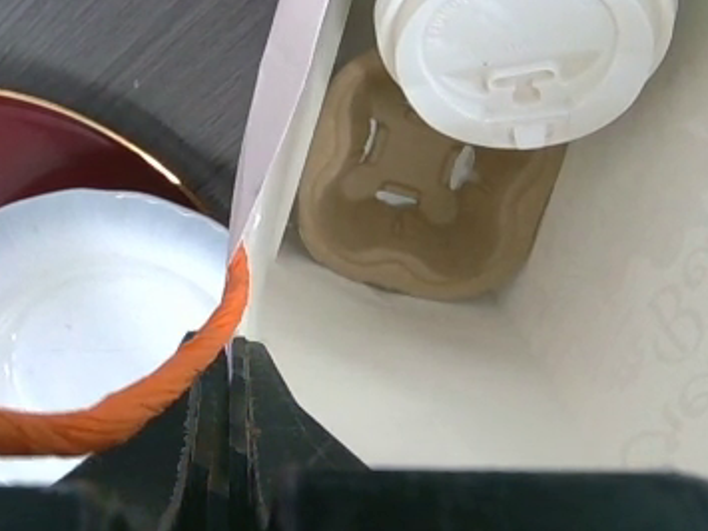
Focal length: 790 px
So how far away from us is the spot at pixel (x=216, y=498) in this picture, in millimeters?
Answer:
82 mm
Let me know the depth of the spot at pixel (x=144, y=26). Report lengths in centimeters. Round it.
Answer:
35 cm
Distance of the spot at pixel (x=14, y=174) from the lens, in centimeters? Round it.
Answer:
36 cm
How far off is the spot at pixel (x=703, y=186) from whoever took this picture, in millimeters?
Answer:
252 mm
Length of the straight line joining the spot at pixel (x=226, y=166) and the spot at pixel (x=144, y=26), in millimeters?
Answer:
75 mm
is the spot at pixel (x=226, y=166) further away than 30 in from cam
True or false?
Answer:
false
